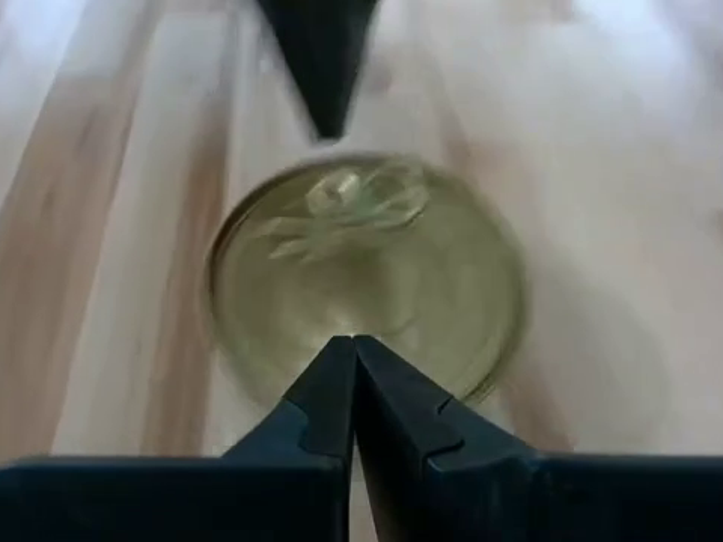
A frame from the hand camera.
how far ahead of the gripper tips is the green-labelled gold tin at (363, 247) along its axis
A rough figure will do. Still 4cm.
